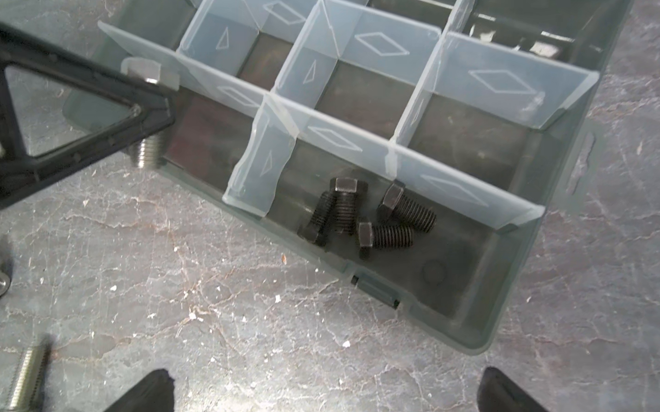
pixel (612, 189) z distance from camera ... 18 cm
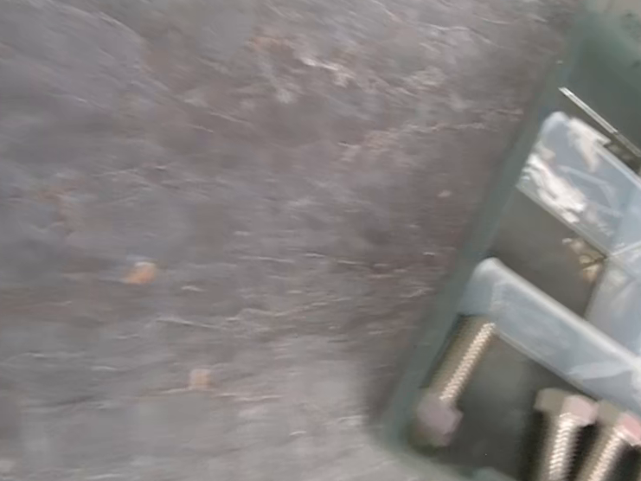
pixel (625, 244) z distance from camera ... 24 cm
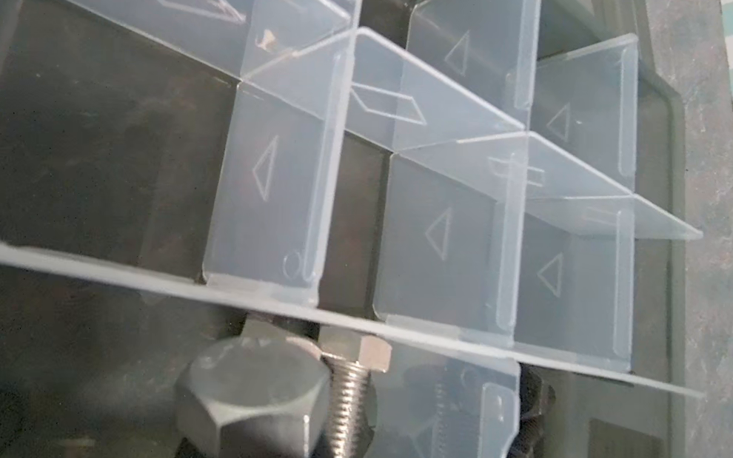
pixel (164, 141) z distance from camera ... 14 cm
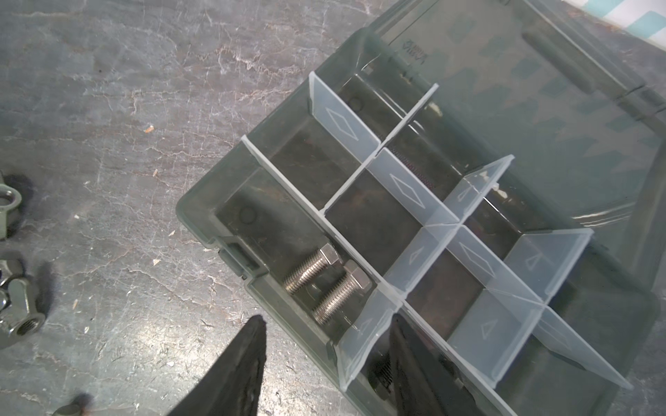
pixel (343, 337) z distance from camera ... 19 cm
